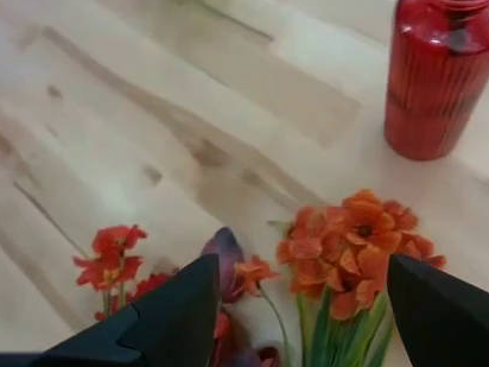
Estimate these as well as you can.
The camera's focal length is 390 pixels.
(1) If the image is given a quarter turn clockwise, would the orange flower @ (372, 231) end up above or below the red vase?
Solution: above
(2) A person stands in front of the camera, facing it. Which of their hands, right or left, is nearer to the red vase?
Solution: left
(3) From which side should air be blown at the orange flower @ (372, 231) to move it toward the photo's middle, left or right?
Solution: right
